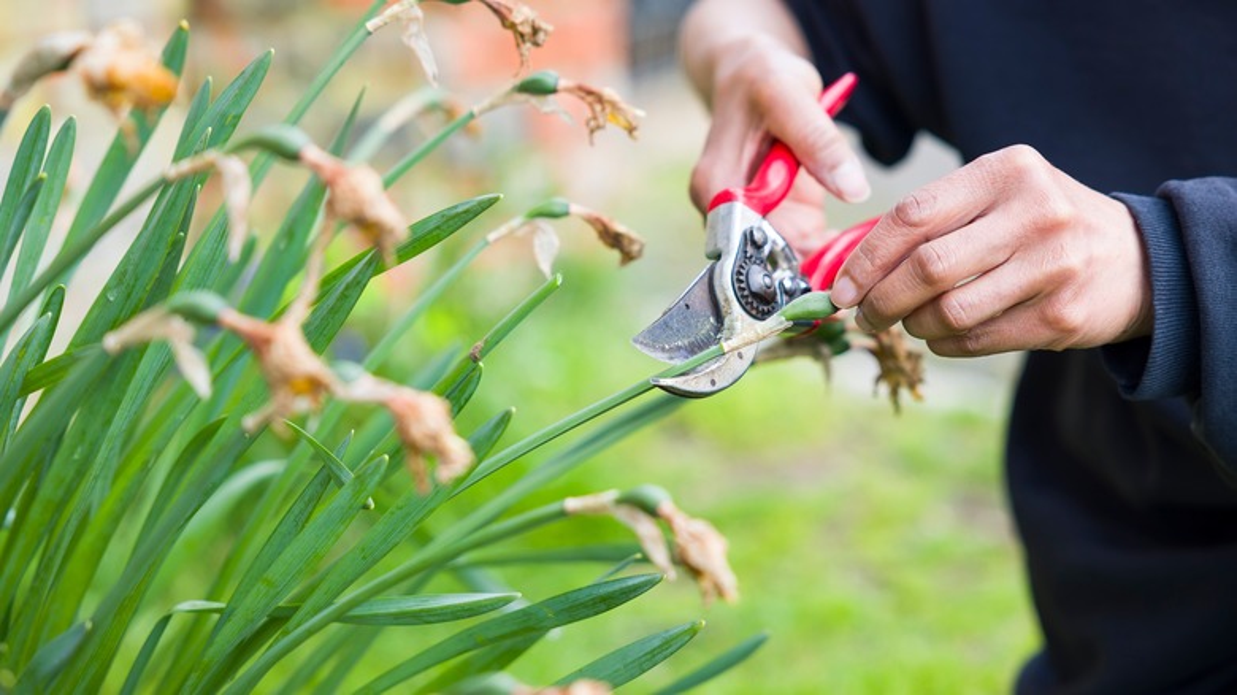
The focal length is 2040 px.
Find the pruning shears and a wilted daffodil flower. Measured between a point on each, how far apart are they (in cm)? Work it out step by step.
Pruning shears: at (746, 270), depth ≈ 96.8 cm
Wilted daffodil flower: at (682, 532), depth ≈ 71.8 cm
Offset across the image ≈ 10.8 cm
Depth offset = 96.8 - 71.8 = 25.0 cm
Straight-line distance = √(offset across the image² + depth offset²) = √(10.8² + 25.0²) = 27.2 cm
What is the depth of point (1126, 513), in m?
1.229
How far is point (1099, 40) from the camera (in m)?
1.156
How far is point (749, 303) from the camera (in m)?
0.964
